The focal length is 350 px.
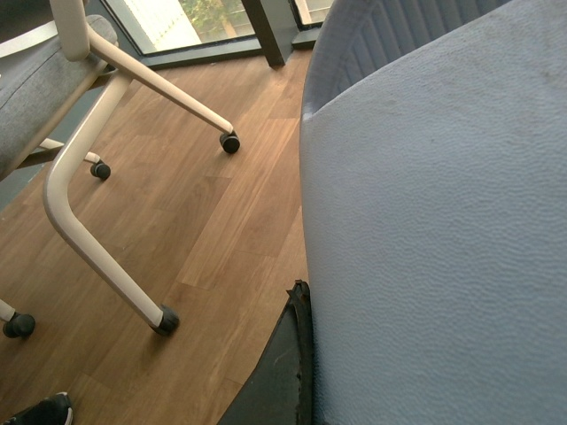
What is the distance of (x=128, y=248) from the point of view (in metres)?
0.953

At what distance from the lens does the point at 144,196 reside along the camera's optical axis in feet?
3.514

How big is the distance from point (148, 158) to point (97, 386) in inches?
28.23

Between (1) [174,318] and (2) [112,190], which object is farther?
(2) [112,190]

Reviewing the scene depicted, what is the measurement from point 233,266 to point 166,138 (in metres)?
0.651

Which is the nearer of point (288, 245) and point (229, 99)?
point (288, 245)

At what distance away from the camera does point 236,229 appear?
2.782 feet

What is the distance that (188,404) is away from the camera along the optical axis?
0.650 metres

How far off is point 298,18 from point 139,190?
75.4cm

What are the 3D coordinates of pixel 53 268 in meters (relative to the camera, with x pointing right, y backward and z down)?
(-0.689, -1.050, 0.154)

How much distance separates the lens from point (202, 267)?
819 mm

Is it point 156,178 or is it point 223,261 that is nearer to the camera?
point 223,261

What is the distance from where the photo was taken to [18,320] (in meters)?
0.899

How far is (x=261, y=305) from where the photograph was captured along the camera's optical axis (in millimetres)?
706

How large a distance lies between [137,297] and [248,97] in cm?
76.2

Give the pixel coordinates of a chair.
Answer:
(69, 217)

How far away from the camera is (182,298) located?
78.8cm

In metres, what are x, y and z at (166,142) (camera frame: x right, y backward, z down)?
(-0.402, -1.209, -0.258)
